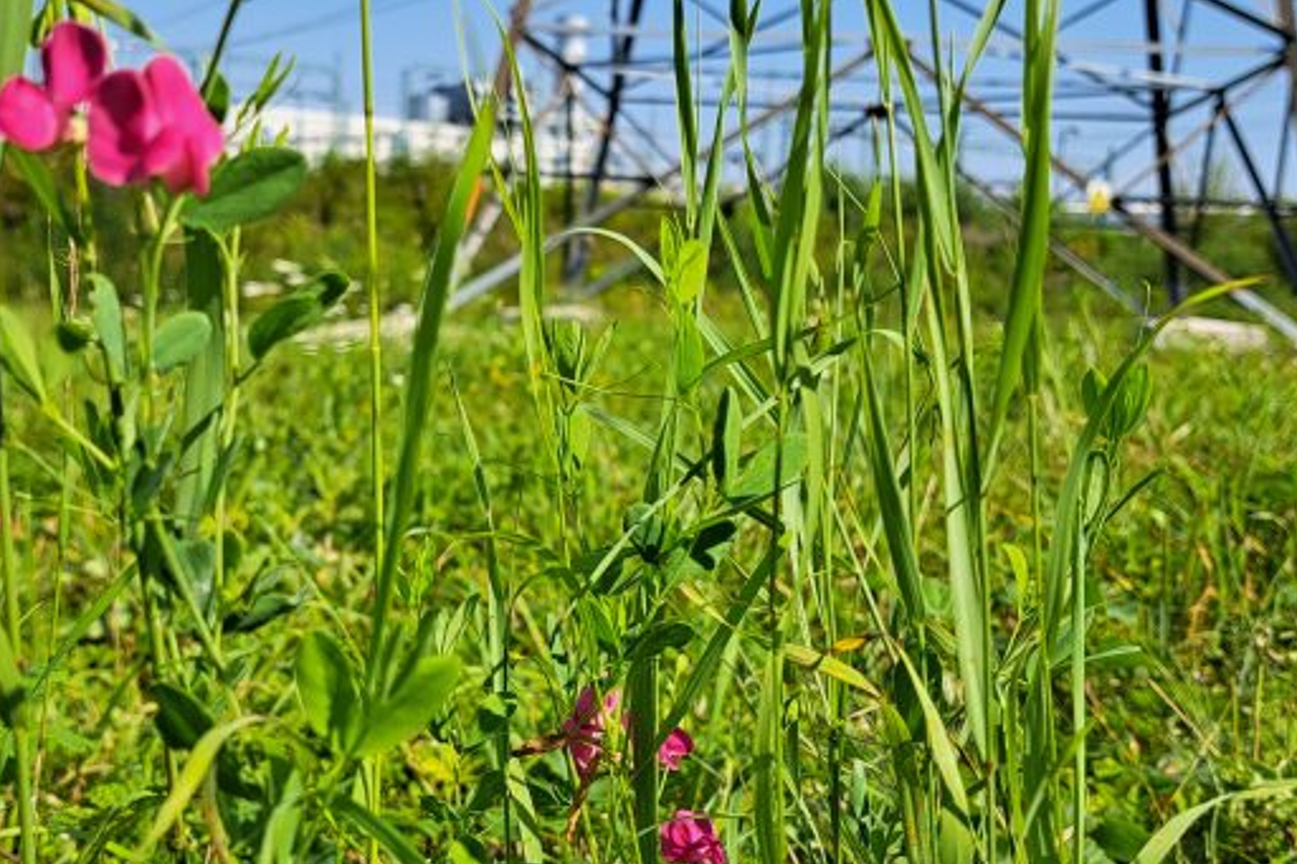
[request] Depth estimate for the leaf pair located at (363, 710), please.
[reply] 42.2 cm
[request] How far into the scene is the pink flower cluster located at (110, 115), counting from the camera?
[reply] 41.4 cm
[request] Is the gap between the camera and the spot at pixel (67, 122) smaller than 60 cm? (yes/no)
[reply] Yes
